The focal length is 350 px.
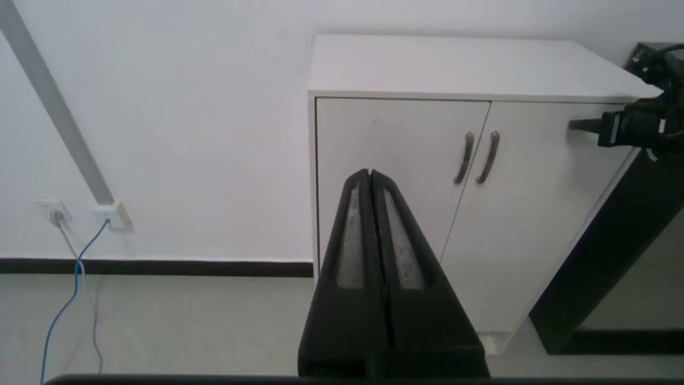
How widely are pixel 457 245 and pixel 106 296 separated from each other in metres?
1.003

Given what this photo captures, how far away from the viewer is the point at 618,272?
2.251ft

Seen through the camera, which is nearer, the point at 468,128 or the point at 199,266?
the point at 468,128

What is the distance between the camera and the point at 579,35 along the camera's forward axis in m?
0.658

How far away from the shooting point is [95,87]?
0.702 metres

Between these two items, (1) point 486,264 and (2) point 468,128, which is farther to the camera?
(1) point 486,264

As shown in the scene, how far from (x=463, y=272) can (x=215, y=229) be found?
65.0 cm

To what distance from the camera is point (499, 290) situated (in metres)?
0.726

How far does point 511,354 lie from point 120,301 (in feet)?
3.637

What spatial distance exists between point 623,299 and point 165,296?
116.5cm

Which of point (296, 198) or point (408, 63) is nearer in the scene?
point (408, 63)

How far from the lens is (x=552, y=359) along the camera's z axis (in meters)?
0.938

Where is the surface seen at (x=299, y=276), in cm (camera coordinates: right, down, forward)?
(-12.8, 24.1, 108.4)

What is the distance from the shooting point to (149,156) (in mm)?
809

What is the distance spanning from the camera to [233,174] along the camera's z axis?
84.7cm

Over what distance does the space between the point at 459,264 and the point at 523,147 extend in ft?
0.867

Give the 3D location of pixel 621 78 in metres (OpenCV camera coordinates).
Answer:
(0.403, -0.172, 0.504)

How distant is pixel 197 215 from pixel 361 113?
64.7 cm

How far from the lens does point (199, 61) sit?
26.52 inches

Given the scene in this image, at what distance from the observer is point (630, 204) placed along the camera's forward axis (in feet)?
2.170

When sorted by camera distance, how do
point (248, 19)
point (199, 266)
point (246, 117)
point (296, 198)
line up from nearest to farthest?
point (248, 19)
point (246, 117)
point (296, 198)
point (199, 266)

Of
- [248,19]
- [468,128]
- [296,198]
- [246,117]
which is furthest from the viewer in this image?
[296,198]

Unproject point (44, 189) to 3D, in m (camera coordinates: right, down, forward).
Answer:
(-0.740, -0.020, 0.873)
